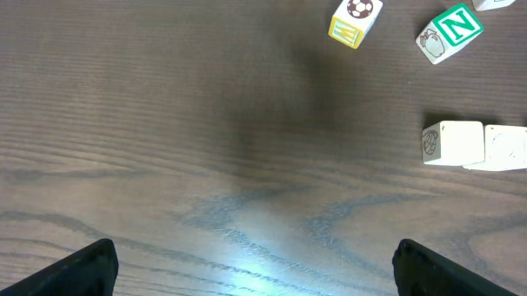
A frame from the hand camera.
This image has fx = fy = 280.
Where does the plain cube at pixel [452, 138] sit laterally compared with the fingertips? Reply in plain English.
With respect to the gripper tips, the lateral displacement of the plain cube at pixel [452, 138] is 15 cm to the right.
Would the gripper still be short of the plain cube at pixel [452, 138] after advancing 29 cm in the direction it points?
No
